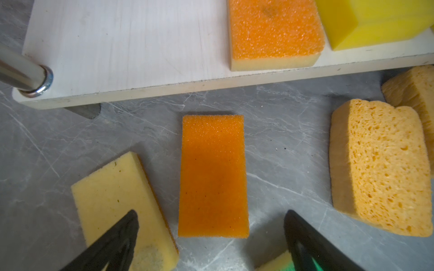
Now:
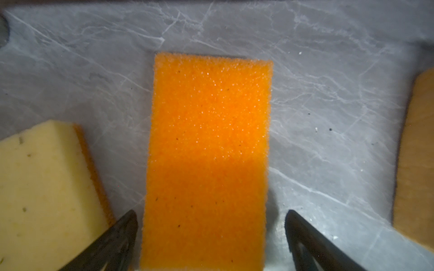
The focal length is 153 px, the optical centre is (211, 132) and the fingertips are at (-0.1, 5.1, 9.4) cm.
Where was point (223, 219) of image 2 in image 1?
[223, 202]
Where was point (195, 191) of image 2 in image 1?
[207, 187]
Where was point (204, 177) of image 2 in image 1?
[211, 179]
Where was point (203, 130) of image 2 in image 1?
[209, 153]
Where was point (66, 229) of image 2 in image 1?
[141, 209]
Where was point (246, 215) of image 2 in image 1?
[236, 199]
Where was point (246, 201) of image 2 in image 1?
[235, 191]
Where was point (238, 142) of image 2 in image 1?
[228, 158]
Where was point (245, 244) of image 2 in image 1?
[237, 216]
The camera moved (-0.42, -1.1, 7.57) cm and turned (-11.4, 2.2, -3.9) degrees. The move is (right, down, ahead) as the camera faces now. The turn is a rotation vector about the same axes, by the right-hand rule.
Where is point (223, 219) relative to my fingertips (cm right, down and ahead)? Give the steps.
In image 1: (223, 202)
Lens distortion: small
With the camera's turn undone = (223, 202) rotated by (11.4, -2.2, 3.9) degrees = (213, 168)
Parallax in y = 168 − 219 = -51 px
Pixels from centre = 168 − 132 = 36 px
Depth = (focal length × move down − pixels from centre × move ahead) / parallax = (153 × (-1.1) − 36 × 7.57) / (-51) = (-168.3 − 272.52) / (-51) = -440.82 / (-51) = 8.6 cm
Right of the camera ≈ 0.7 cm
Down from the camera ≈ 4.6 cm
Offset = (right, down, depth) − fingertips = (0.7, 4.6, 8.6) − (-0.1, 5.1, 9.4) = (0.8, -0.5, -0.8) cm
Would the fingertips close on that exact spot? yes
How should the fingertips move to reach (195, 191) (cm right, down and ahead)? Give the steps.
In image 1: (207, 187)
Lens distortion: small
With the camera's turn undone = (207, 187) rotated by (11.4, -2.2, 3.9) degrees = (199, 154)
Parallax in y = 154 − 191 = -37 px
Pixels from centre = 154 − 132 = 22 px
Depth = (focal length × move down − pixels from centre × move ahead) / parallax = (153 × (-1.1) − 22 × 7.57) / (-37) = (-168.3 − 166.54) / (-37) = -334.84 / (-37) = 9.0 cm
Right of the camera ≈ -0.9 cm
Down from the camera ≈ 3.3 cm
Offset = (right, down, depth) − fingertips = (-0.9, 3.3, 9.0) − (-0.1, 5.1, 9.4) = (-0.8, -1.8, -0.4) cm
Would the fingertips close on that exact spot? maybe
